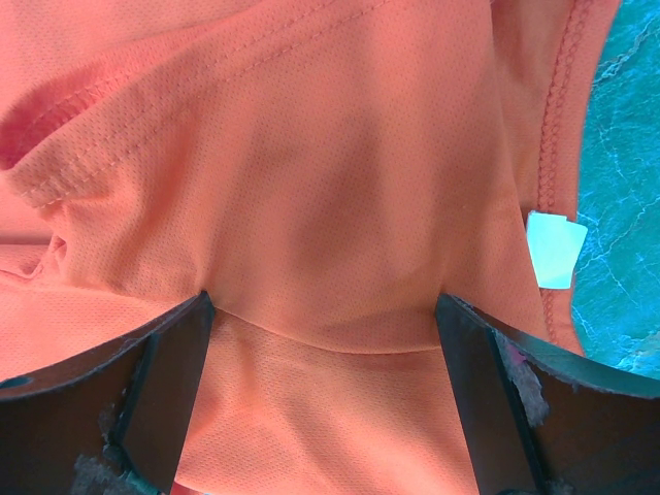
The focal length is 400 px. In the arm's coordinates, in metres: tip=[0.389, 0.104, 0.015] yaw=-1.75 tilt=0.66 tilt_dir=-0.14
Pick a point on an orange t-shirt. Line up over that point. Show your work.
Orange t-shirt: pixel (326, 164)
Going straight down, the gripper lands at: (322, 304)
Gap right in the picture ≈ 0.002 m
Gap up in the picture ≈ 0.051 m
Picture right, in the arm's axes = (cos(yaw), sin(yaw)) = (cos(-1.75), sin(-1.75)) = (-0.178, -0.984)
Picture up, in the arm's axes = (-sin(yaw), cos(yaw)) = (0.984, -0.178)
Move = gap right × picture right + gap up × picture up = 0.002 × (-0.178, -0.984) + 0.051 × (0.984, -0.178) = (0.050, -0.011) m
Target = tip + move = (0.389, 0.104) + (0.050, -0.011) = (0.439, 0.093) m
Distance to move = √(0.050² + (-0.011)²) = 0.051 m
Already lined up (within 0.02 m)? 0.051 ≥ 0.02, so no
